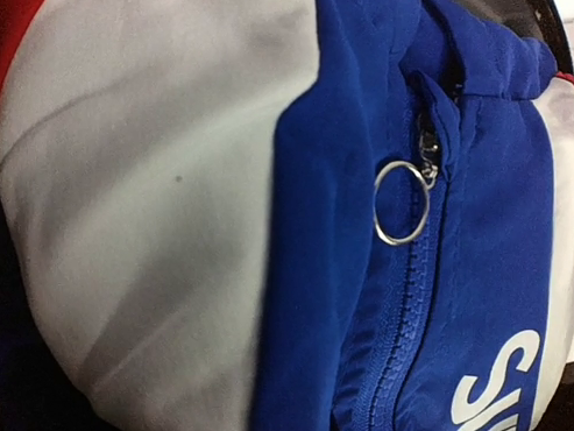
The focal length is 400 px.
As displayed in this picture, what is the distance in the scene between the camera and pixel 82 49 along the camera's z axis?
67 millimetres

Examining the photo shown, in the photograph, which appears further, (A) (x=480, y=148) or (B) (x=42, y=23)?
(A) (x=480, y=148)

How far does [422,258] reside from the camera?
106 millimetres

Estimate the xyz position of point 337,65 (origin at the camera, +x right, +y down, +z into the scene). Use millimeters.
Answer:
(11, -33, 83)

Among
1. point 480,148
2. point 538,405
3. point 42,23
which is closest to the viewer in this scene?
point 42,23

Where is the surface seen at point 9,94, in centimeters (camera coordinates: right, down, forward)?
(-5.6, -2.4, 6.4)

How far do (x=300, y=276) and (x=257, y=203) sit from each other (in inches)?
0.63

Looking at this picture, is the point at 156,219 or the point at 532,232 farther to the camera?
the point at 532,232

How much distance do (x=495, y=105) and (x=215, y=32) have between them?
0.330 feet

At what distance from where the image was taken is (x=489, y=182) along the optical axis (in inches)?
4.67

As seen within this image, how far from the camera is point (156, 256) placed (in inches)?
2.75

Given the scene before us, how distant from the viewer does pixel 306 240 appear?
7.5 centimetres

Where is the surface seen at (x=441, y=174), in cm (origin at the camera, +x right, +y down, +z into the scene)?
(4.4, -1.2, 10.7)

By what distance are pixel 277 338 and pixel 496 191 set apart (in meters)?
0.092

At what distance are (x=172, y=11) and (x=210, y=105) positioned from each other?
0.024 metres

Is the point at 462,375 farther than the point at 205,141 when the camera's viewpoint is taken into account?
Yes

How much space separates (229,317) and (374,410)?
62mm

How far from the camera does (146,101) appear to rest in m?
0.071

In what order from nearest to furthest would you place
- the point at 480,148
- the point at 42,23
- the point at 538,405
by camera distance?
the point at 42,23 → the point at 480,148 → the point at 538,405

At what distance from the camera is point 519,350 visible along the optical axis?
0.133 meters

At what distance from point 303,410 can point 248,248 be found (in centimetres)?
3.2

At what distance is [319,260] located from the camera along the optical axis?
0.075 m

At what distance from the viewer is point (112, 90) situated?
0.070 meters
